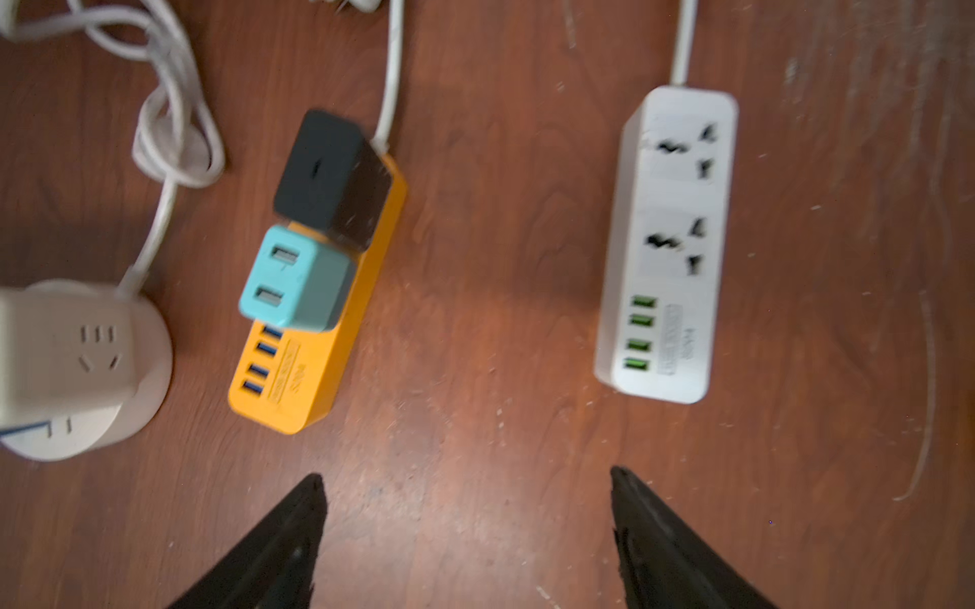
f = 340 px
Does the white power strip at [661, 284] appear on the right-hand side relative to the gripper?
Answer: yes
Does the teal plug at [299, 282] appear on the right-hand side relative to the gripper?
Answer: no
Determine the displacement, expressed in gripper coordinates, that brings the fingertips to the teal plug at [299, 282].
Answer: left 3.1 inches / up 1.1 inches / forward 3.0 inches
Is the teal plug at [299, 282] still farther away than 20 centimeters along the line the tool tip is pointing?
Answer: no
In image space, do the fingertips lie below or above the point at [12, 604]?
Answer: above
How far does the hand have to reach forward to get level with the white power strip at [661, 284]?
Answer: 4.2 inches
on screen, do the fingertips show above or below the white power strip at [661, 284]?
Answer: below
